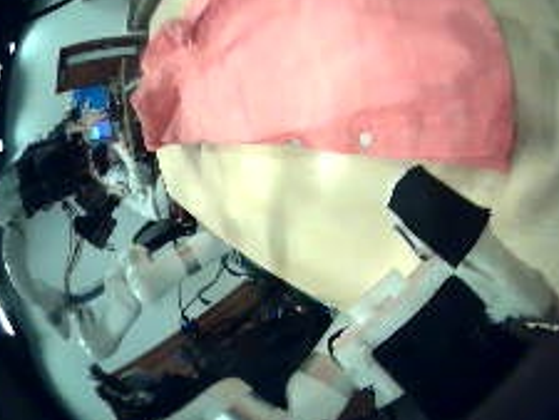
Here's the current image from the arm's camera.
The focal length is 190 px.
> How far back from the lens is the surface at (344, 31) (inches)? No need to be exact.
4 in
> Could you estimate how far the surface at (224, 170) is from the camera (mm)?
351 mm
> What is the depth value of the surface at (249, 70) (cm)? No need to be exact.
19 cm
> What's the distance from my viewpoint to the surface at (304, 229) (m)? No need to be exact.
0.27 m
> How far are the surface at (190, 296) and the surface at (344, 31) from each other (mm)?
2165 mm
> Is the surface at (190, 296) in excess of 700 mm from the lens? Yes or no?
yes
